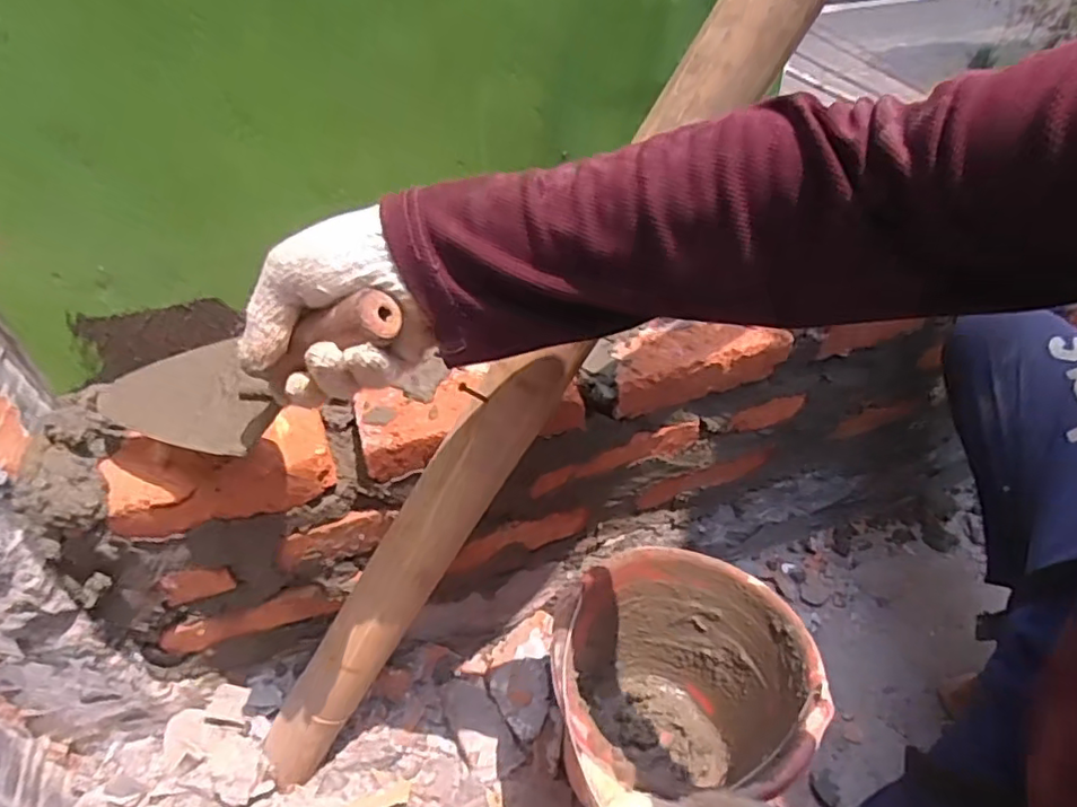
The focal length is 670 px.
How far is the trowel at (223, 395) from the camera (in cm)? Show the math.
Opposite edges: (101, 415), (401, 311)
Physical span ≈ 20.8 cm
Span in pixels = √((401 - 101)² + (415 - 311)²) = 318 px
Depth = focal length × physical span / span in pixels = 670 × 20.8 / 318 = 43.8 cm
